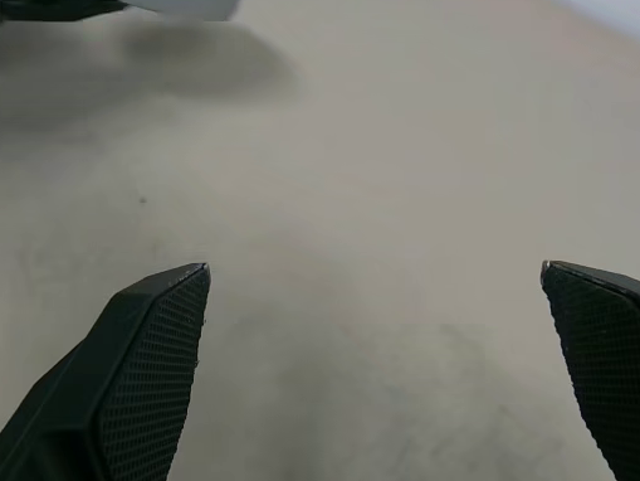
pixel [102, 263] distance from lens - 0.165 m
shallower of pixel [614, 299] and pixel [439, 424] - pixel [614, 299]
proximity winner pixel [616, 383] vs pixel [284, 472] - pixel [616, 383]
direct distance pixel [284, 472]–pixel [439, 424] - 0.050 m
pixel [467, 435] observed depth - 0.150 m
real distance pixel [467, 435] to pixel [391, 398] - 0.025 m
sensor-to-pixel [391, 398] distance - 0.154 m
